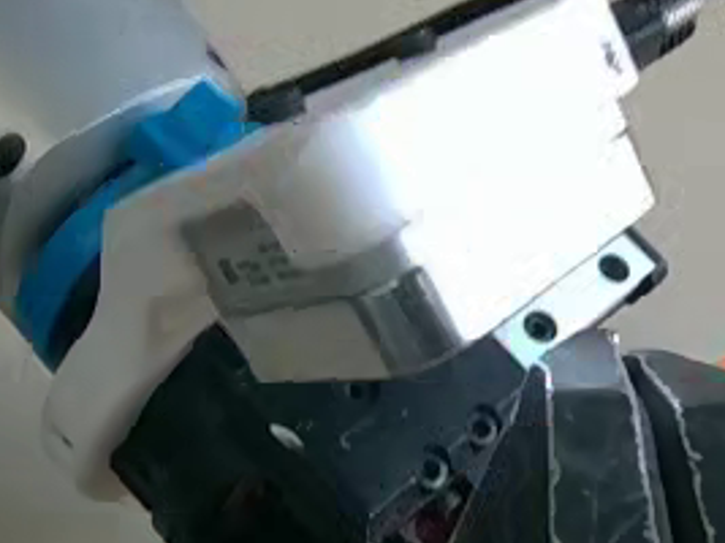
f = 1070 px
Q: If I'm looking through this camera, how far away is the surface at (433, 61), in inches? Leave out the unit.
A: 4.1
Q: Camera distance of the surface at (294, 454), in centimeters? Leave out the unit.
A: 14.4
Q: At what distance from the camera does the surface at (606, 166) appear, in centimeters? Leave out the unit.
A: 11.4
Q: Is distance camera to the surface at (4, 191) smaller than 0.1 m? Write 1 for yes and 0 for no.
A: 0
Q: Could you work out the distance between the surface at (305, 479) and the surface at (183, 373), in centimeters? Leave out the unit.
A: 2.2
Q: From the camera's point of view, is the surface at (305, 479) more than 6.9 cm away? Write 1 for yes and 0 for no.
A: 1
